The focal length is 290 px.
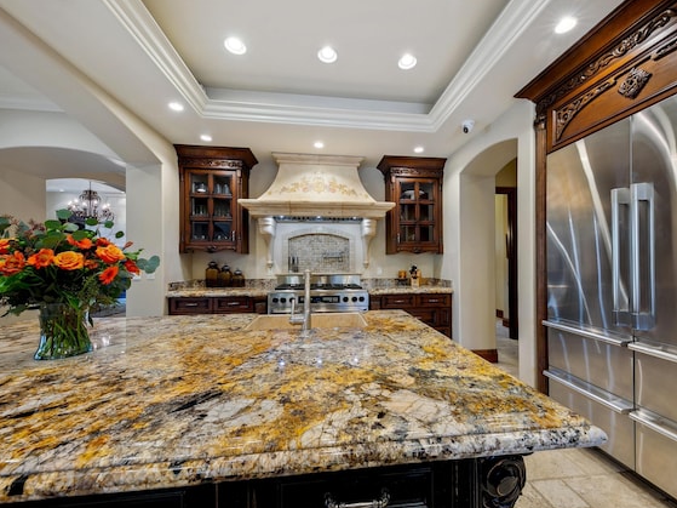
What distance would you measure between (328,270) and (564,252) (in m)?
2.78

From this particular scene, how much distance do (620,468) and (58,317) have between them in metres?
3.06

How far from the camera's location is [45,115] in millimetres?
3277

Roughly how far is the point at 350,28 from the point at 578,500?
3286 millimetres

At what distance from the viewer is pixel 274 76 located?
271 cm

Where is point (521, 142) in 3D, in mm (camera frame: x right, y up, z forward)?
(1612, 976, 2463)

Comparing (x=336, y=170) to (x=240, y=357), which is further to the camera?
(x=336, y=170)

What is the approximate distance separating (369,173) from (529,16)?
274cm

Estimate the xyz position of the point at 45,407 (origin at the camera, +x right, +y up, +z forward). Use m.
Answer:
(-0.76, -0.40, 0.77)

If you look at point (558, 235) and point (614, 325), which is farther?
point (558, 235)

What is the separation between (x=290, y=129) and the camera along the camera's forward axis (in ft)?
9.99

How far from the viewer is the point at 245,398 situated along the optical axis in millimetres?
792

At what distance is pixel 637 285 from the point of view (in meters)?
1.50

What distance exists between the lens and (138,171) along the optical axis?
329 centimetres

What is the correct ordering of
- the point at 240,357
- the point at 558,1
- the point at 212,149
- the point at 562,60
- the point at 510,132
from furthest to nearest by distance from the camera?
the point at 212,149, the point at 510,132, the point at 562,60, the point at 558,1, the point at 240,357

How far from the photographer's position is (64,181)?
7.02 meters

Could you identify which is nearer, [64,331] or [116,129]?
[64,331]

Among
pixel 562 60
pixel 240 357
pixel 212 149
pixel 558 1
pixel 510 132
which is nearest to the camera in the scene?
pixel 240 357

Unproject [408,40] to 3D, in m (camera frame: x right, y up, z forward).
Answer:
(0.55, 1.65, 2.22)

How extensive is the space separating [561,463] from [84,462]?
8.05 ft

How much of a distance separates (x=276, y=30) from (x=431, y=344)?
241 cm

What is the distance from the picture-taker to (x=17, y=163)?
3.62 metres

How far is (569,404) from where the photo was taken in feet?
6.35
